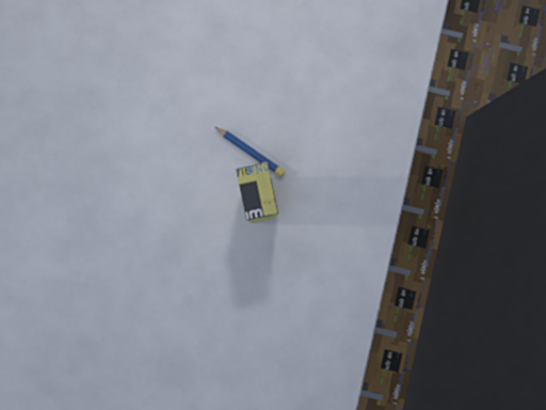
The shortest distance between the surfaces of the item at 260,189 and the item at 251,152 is 7 mm.
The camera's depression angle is 86 deg.
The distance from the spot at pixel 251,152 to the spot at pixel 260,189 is 115 mm.
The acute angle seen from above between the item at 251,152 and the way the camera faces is 55 deg.
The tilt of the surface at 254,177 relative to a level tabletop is 0 deg.
